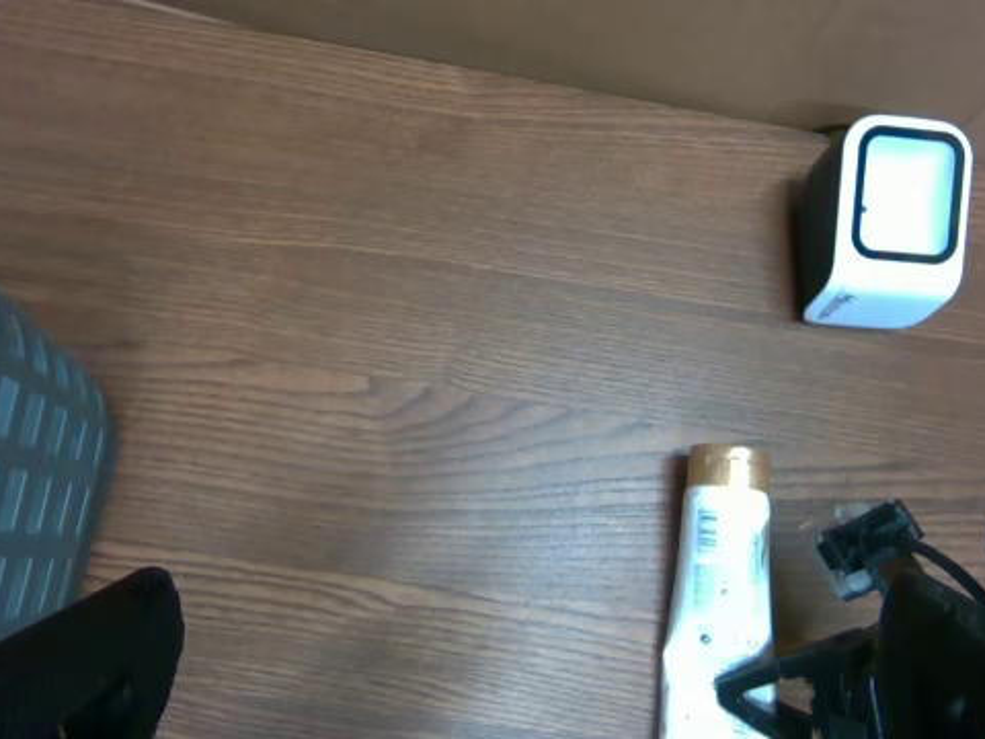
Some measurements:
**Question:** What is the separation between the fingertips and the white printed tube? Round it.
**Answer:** The gap is 0.33 m.

